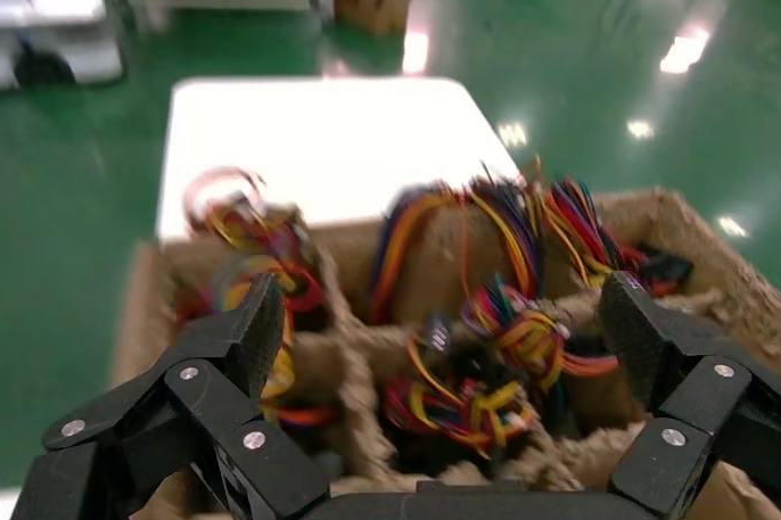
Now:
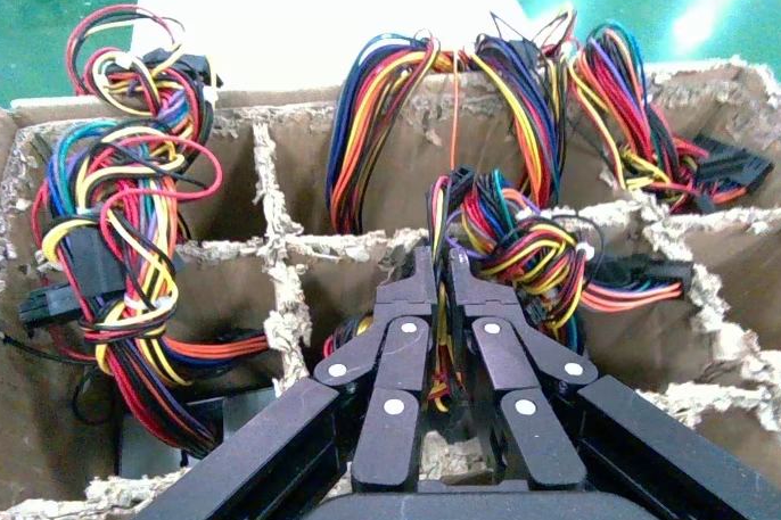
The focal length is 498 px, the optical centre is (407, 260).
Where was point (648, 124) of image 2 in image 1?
[600, 239]
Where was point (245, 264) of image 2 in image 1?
[324, 350]
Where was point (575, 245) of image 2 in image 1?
[555, 327]
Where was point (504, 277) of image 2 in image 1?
[507, 350]
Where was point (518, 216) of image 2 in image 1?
[514, 306]
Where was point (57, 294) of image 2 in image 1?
hidden
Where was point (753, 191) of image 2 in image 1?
[682, 283]
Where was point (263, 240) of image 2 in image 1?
[337, 333]
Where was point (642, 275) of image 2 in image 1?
[605, 348]
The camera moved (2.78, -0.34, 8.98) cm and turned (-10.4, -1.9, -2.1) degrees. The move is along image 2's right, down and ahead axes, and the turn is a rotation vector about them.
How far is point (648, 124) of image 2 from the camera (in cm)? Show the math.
Match in image 1: (600, 239)
Lens distortion: small
Without the rotation = (600, 239) rotated by (10.4, 1.9, 2.1) degrees = (626, 154)
Disparity in y = 154 - 124 = 30 px
Pixels from centre = 154 - 260 = -106 px
Depth = (focal length * move down - pixels from centre * move ahead) / disparity = (498 * (-0.34) - (-106) * 8.98) / 30 = (-169.32 - (-951.88)) / 30 = 782.56 / 30 = 26.1 cm
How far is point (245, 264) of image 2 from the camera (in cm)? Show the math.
Match in image 1: (324, 350)
Lens distortion: small
Without the rotation = (324, 350) rotated by (10.4, 1.9, 2.1) degrees = (341, 256)
Disparity in x = 341 - 245 = 96 px
Pixels from centre = 341 - 407 = -66 px
Depth = (focal length * move right - pixels from centre * move ahead) / disparity = (498 * 2.78 - (-66) * 8.98) / 96 = (1384.44 - (-592.68)) / 96 = 1977.12 / 96 = 20.6 cm
